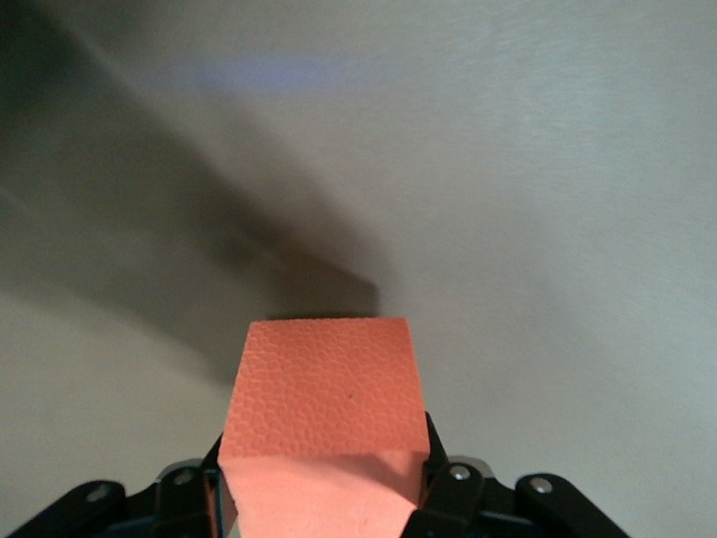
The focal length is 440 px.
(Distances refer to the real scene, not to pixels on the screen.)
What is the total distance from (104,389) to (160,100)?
0.139 m

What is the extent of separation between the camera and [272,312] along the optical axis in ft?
0.586

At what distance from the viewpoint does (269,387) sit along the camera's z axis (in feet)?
0.427

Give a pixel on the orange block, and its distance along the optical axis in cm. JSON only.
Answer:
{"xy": [325, 420], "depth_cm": 12.2}

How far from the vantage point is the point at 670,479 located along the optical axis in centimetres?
26.9

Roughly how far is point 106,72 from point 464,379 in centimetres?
18.5

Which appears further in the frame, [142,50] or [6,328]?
[6,328]

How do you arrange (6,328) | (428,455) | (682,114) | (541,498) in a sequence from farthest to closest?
(6,328), (682,114), (428,455), (541,498)

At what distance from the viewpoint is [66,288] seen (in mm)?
167

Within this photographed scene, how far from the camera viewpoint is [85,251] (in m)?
0.159

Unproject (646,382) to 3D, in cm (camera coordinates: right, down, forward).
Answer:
(14.4, 5.6, 21.6)

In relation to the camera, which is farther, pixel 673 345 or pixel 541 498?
pixel 673 345

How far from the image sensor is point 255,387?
0.427 ft

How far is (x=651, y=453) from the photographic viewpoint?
25.2 centimetres

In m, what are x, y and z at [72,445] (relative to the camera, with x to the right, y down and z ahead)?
(-0.148, 0.089, 0.220)

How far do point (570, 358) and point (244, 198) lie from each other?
16.3 centimetres

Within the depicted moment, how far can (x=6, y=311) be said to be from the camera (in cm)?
17.2

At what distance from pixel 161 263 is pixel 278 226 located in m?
0.048
